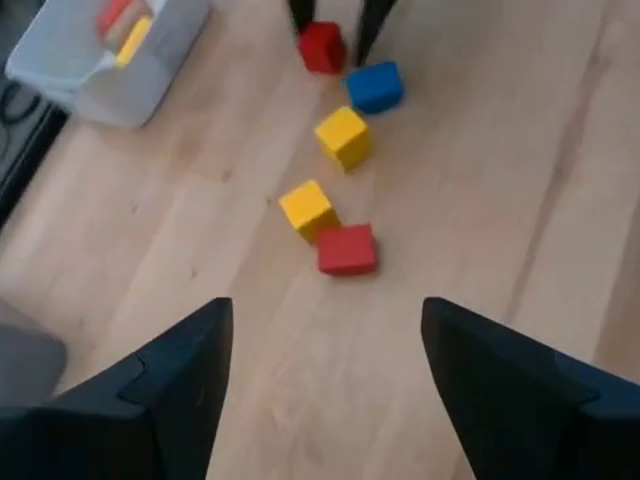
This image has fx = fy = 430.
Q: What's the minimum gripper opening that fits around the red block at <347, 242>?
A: 3.9 cm
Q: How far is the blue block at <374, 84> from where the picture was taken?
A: 33.3 cm
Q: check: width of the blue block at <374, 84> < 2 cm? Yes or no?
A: no
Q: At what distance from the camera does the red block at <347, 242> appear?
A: 29.4 cm
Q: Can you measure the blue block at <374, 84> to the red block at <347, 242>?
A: 13.0 cm
